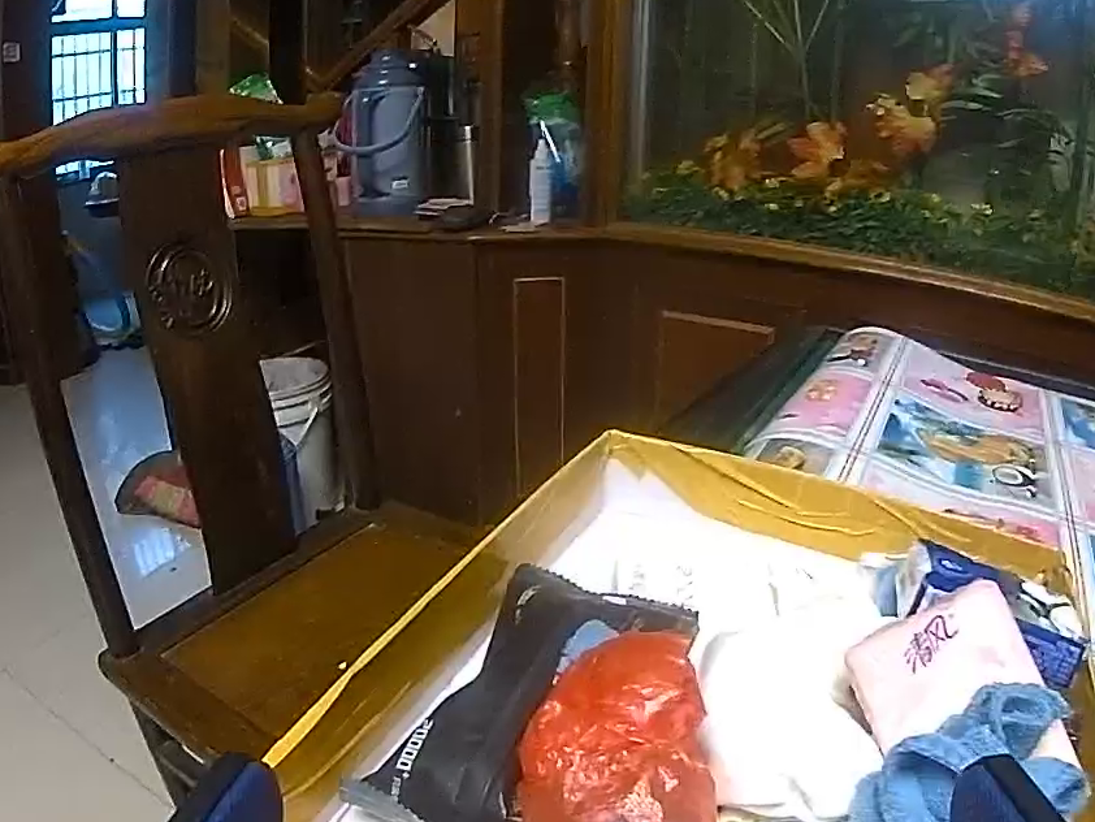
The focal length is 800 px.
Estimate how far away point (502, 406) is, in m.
1.66
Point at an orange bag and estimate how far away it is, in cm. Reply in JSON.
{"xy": [614, 755], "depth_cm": 17.9}
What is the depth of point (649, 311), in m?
1.57
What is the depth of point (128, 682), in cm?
67.4
